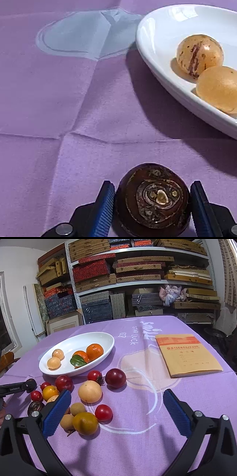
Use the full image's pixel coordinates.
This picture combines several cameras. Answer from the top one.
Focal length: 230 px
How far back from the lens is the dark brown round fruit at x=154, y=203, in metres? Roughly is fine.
0.10 m

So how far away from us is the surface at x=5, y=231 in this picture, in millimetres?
110 mm

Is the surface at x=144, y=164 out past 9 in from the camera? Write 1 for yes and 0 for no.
0

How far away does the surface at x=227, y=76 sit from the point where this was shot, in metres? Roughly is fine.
0.15 m

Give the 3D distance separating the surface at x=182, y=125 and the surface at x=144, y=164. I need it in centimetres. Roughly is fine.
6 cm

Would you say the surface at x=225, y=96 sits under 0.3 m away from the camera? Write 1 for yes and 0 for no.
1

